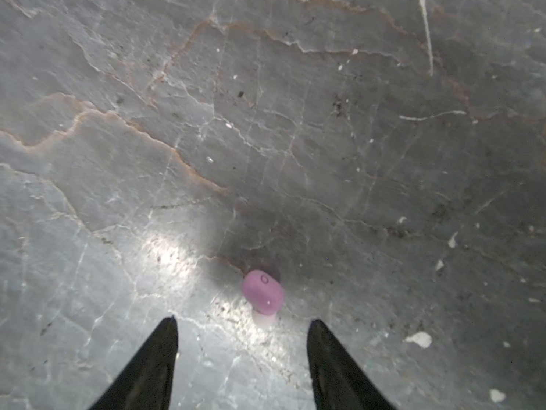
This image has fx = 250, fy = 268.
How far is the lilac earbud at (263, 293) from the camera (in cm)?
11.7
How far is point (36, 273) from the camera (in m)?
0.130
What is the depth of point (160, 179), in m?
0.126
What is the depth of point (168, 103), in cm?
12.3
